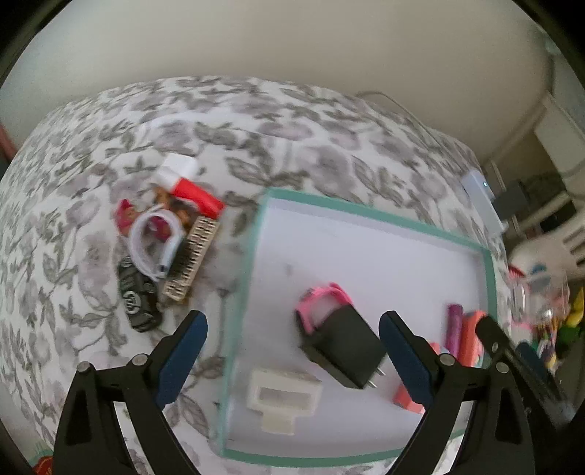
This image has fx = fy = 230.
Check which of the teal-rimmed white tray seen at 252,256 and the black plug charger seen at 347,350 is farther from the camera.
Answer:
The teal-rimmed white tray.
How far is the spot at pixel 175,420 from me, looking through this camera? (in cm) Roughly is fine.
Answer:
14 centimetres.
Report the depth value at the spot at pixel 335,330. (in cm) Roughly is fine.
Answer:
14 centimetres.
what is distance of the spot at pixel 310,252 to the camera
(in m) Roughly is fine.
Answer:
0.21 metres.
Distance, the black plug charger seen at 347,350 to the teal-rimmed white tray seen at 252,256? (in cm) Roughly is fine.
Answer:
10 centimetres.
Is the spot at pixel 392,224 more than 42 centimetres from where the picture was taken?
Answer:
No.
